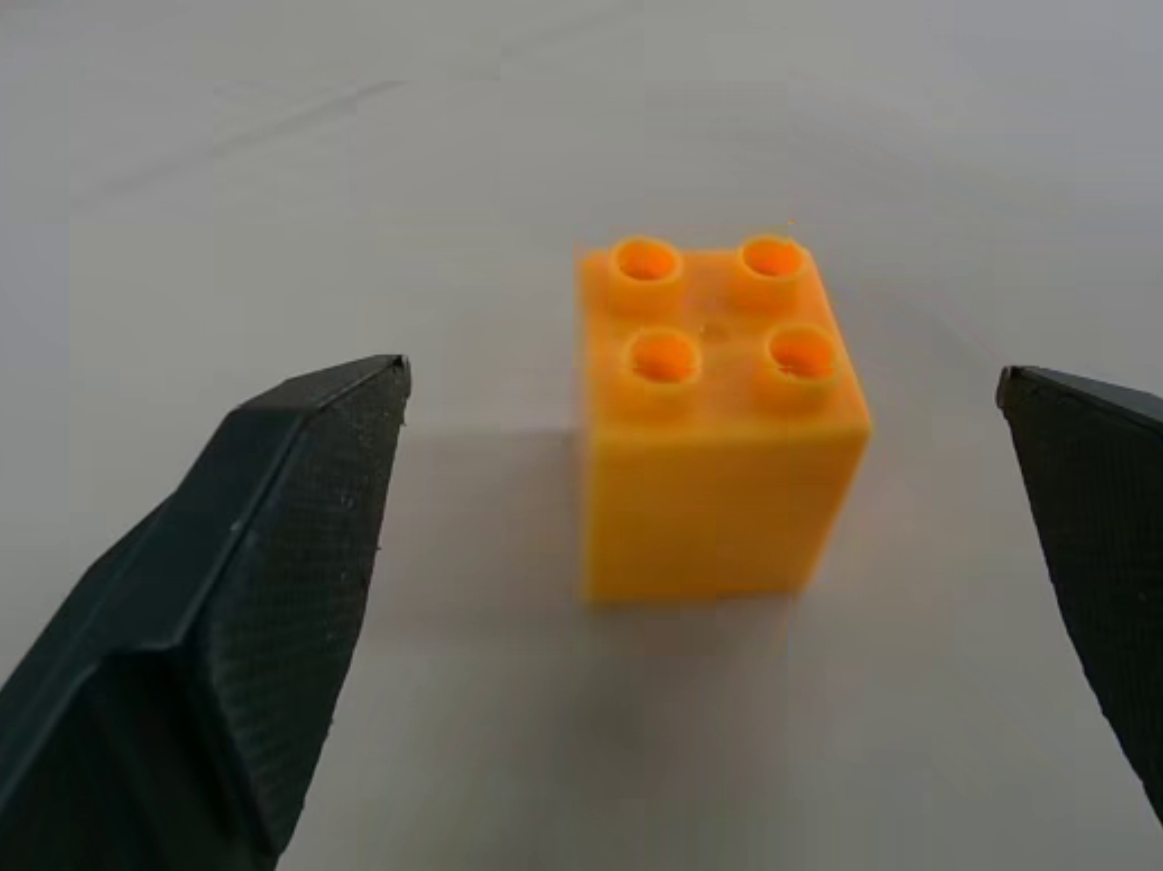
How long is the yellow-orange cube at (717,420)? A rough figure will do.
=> 5 centimeters
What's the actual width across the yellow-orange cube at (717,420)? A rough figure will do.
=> 3 centimeters
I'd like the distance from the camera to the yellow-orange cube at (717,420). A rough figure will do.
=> 10 centimeters
